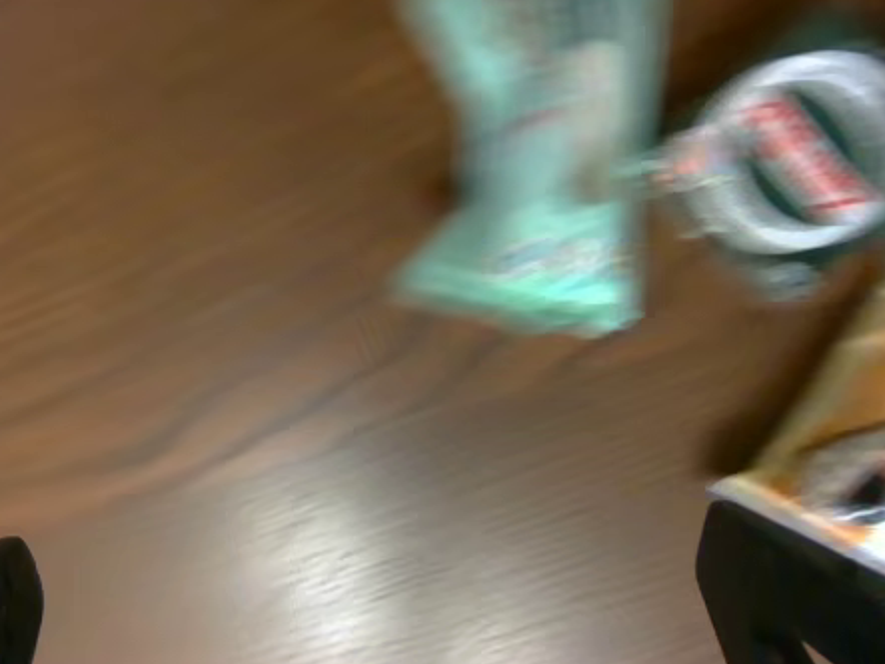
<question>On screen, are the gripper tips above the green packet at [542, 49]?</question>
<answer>No.</answer>
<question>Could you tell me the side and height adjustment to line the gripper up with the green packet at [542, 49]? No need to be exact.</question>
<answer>Right by 58 mm; up by 70 mm.</answer>
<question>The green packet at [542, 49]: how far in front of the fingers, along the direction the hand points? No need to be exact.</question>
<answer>Approx. 143 mm.</answer>
